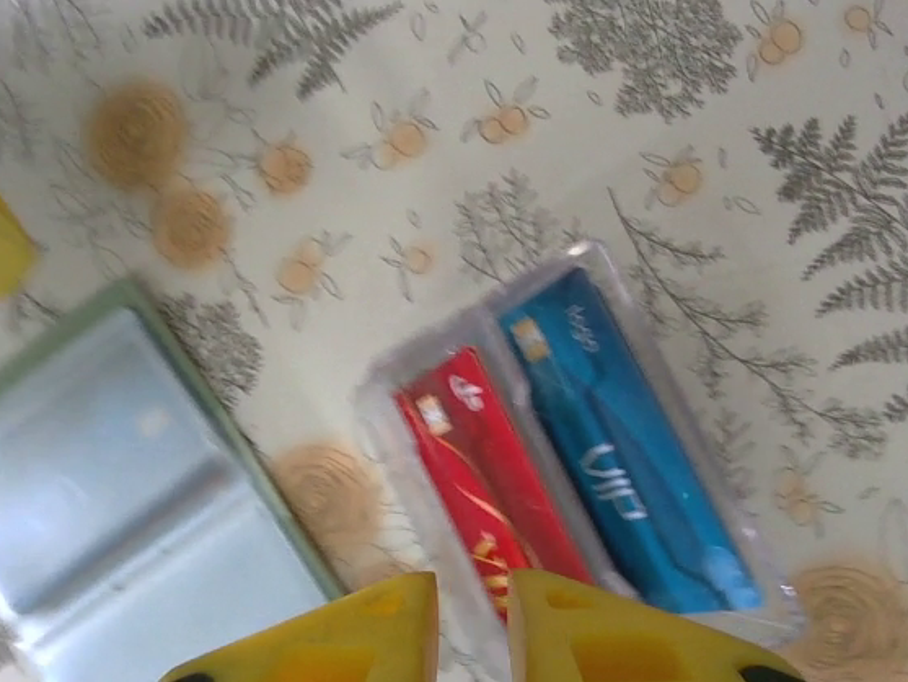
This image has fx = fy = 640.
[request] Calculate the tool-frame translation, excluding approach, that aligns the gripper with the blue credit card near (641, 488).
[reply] 4.3 cm right / 2.6 cm down
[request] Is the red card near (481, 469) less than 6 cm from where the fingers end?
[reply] nope
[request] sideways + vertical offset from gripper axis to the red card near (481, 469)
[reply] 0.4 cm right / 3.0 cm down
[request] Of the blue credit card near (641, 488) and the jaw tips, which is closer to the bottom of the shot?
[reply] the jaw tips
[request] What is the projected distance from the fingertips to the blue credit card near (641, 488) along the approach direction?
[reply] 6.1 cm
